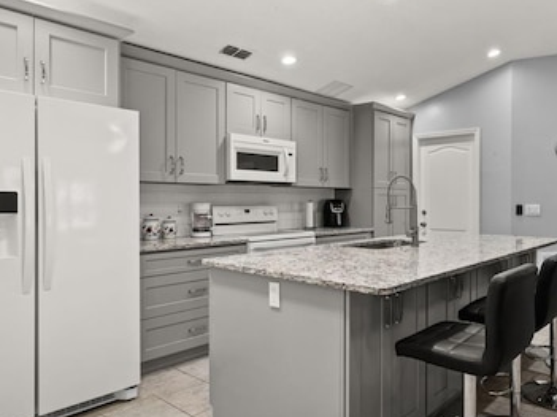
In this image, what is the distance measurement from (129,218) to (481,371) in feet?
7.28

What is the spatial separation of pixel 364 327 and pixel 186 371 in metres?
2.03

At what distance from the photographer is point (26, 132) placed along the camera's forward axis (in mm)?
2628

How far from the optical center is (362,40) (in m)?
4.01

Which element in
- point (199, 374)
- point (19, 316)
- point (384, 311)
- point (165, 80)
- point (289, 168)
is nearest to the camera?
point (384, 311)

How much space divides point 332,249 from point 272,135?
7.35 feet

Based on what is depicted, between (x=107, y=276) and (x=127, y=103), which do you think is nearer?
(x=107, y=276)

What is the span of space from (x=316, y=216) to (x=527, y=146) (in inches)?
105

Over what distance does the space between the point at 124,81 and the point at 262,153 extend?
1.31 meters

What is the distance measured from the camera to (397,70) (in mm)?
4759

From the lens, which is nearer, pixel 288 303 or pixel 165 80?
pixel 288 303

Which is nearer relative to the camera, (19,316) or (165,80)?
(19,316)

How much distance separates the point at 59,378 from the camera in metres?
2.72

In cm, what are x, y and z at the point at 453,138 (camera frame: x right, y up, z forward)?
(230, 92, 561)

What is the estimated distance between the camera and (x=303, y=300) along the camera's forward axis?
6.33 feet

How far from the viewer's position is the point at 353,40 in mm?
4001

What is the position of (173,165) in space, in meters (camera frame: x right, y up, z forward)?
(-0.82, 0.35, 4.00)

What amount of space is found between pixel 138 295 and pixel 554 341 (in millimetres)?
2545

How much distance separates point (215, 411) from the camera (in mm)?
2469

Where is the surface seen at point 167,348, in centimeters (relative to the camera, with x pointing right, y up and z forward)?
(-77, -102, 349)

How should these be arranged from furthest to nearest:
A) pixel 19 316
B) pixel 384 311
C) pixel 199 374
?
pixel 199 374 > pixel 19 316 > pixel 384 311

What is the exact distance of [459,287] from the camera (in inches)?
97.6

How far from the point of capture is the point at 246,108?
4506 millimetres
